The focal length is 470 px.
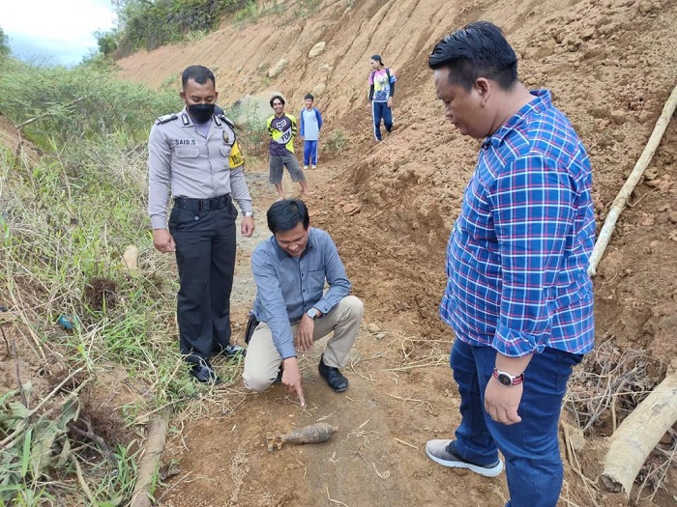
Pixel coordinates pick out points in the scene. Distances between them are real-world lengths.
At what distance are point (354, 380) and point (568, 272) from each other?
1.82m

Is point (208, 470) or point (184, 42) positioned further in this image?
point (184, 42)

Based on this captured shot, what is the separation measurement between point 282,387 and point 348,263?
2.18 metres

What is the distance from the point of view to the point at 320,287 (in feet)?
8.85

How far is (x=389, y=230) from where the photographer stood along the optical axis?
5266 millimetres

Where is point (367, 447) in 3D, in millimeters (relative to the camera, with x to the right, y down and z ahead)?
(141, 960, 2320)

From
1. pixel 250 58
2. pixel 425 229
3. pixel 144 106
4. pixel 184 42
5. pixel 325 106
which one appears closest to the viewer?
pixel 425 229

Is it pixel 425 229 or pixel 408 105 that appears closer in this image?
pixel 425 229

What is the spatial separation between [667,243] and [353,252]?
8.95 feet

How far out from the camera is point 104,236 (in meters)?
3.66

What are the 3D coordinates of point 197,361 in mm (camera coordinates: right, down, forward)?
(-873, 672, 2916)

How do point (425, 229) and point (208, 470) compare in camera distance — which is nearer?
point (208, 470)

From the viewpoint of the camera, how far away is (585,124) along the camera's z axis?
4832 millimetres

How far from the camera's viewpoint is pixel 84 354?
2443mm

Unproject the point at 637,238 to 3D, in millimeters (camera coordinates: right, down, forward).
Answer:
(2374, -123, 3727)

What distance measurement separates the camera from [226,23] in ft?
68.1

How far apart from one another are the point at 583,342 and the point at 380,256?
3438 mm

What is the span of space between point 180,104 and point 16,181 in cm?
563

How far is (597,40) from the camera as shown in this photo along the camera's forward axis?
18.3 feet

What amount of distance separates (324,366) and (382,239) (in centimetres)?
248

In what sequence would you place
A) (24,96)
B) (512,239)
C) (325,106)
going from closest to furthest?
(512,239), (24,96), (325,106)

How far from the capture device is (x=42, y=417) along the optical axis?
1.98 metres

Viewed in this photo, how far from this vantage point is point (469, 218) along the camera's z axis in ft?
4.75
